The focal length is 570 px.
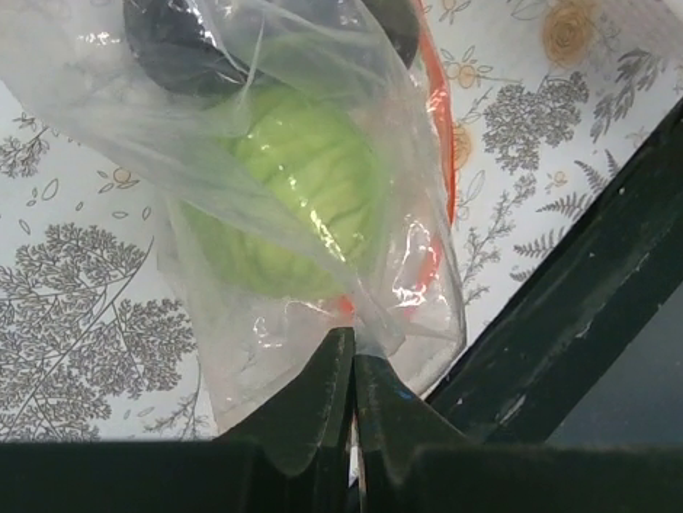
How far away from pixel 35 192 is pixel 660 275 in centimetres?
44.3

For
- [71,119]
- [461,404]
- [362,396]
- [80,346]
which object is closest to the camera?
[362,396]

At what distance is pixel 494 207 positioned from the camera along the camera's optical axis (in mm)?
369

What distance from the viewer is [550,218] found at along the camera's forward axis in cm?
38.9

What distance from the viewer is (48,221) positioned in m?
0.271

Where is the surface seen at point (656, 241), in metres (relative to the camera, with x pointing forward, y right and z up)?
(0.439, 0.247, 0.012)

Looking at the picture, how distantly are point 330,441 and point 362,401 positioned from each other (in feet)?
0.060

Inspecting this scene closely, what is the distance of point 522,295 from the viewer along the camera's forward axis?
15.78 inches

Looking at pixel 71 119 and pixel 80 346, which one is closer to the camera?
pixel 71 119

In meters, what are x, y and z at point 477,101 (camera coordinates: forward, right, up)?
(0.342, 0.082, 0.093)

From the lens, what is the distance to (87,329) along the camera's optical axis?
29.1 cm

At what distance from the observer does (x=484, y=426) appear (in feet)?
1.386

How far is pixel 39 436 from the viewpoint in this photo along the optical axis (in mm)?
297

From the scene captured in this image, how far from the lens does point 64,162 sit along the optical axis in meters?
0.267

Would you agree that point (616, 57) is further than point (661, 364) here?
No

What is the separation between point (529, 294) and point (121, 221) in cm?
27.4

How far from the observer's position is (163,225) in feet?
0.955

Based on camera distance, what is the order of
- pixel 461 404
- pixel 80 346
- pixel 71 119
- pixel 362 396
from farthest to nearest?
pixel 461 404, pixel 80 346, pixel 71 119, pixel 362 396

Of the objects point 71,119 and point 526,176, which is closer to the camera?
point 71,119

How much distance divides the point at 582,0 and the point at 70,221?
12.63 inches

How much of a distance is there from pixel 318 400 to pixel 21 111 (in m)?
0.229

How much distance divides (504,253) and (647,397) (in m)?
0.236

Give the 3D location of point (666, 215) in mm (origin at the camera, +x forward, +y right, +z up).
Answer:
(436, 253, 32)
